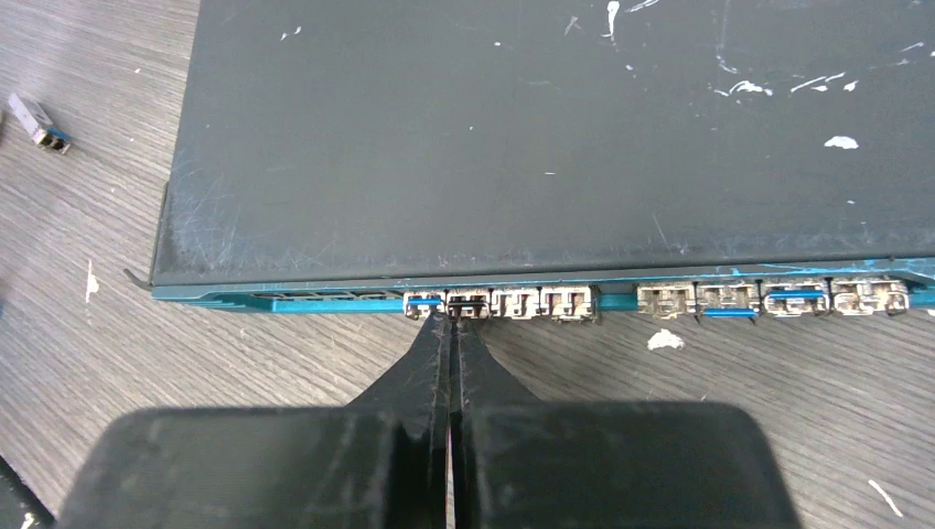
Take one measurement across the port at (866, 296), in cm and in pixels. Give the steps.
Actual size ≈ 1.7 cm
Opposite edges: (833, 296), (907, 296)
Apparent size = 907 − 833 = 74 px
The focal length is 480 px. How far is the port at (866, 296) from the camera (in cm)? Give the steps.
Depth = focal length × actual size / apparent size = 480 × 1.7 / 74 = 11.0 cm
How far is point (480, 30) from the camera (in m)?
0.149
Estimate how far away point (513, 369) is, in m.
0.163
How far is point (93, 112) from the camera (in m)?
0.284
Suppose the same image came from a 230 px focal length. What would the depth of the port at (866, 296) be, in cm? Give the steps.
Depth = focal length × actual size / apparent size = 230 × 1.7 / 74 = 5.3 cm
